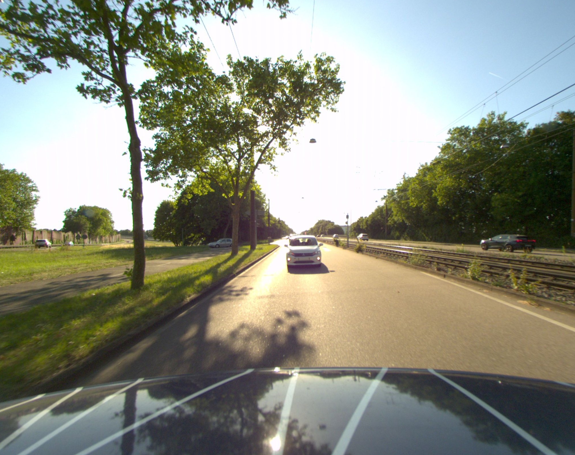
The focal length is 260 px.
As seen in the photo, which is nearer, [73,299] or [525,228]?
[73,299]

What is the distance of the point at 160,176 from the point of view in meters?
19.0

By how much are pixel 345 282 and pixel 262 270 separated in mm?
4800

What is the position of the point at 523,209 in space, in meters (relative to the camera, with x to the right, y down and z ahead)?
(26.73, -2.07, 28.47)

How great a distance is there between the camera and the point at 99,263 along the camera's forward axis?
1651cm

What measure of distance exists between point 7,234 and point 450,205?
8632 centimetres

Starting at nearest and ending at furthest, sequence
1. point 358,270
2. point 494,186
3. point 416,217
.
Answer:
1. point 358,270
2. point 494,186
3. point 416,217

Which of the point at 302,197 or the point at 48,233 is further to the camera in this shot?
the point at 48,233

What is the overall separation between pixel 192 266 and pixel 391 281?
32.2 ft

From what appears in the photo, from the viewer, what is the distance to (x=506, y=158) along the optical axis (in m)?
32.8

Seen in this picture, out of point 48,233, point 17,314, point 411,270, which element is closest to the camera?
point 17,314

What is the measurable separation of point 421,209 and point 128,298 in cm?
6129

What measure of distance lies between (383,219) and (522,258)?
6433 centimetres

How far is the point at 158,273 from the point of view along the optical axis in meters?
12.3

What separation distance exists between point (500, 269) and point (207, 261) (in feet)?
47.6

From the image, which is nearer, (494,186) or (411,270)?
(411,270)

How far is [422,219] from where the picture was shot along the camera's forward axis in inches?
2074

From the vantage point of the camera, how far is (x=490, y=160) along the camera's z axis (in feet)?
107

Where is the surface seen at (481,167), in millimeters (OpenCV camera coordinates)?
(26716, -8170, 35004)

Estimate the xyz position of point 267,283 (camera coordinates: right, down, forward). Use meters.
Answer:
(-0.66, 1.95, 8.99)

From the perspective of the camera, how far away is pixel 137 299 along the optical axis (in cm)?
628

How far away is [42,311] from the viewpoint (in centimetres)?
597

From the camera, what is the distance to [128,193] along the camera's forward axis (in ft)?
21.9
